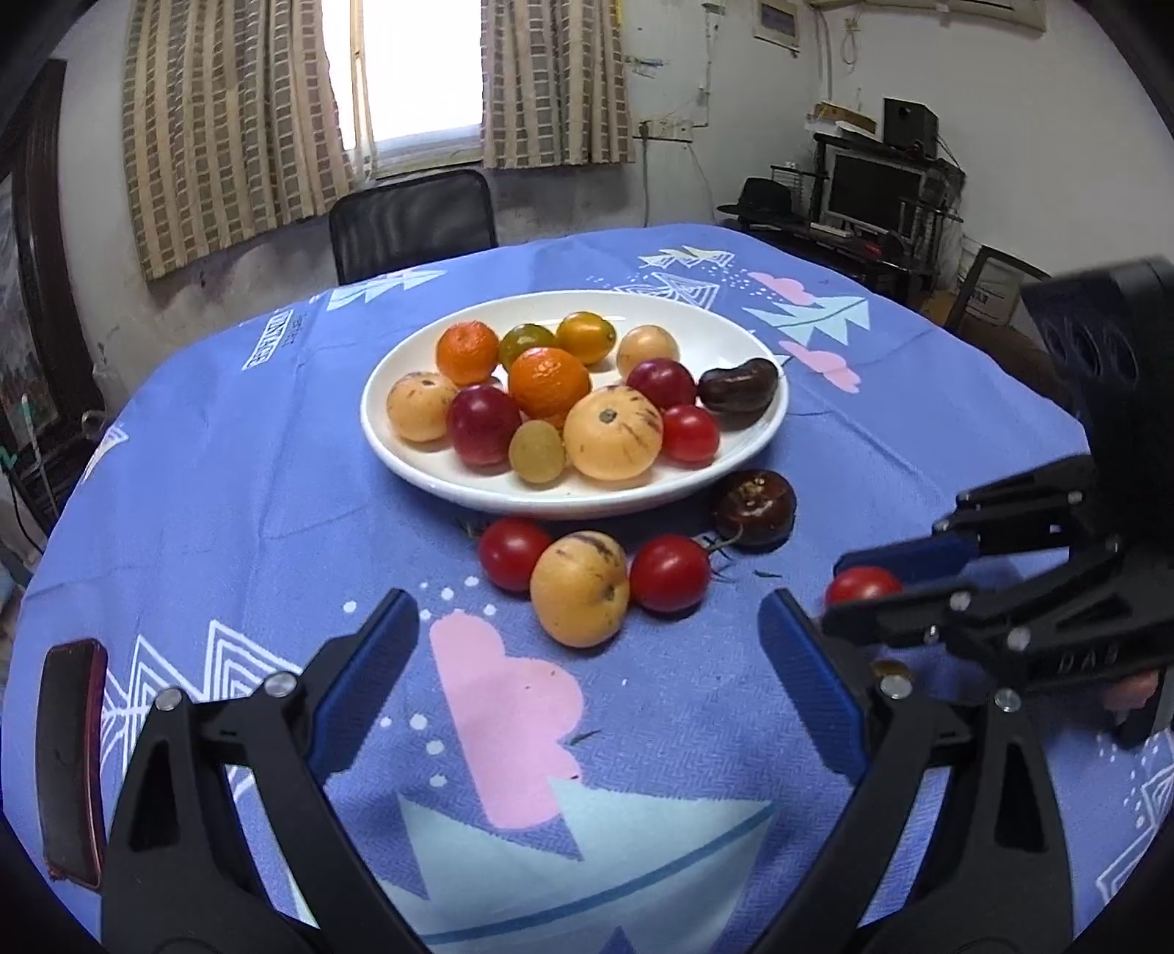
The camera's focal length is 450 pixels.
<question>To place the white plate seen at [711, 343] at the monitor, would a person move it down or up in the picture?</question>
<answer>up</answer>
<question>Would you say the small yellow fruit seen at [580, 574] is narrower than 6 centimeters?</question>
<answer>Yes</answer>
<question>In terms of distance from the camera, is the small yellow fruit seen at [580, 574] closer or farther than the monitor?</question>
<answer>closer</answer>
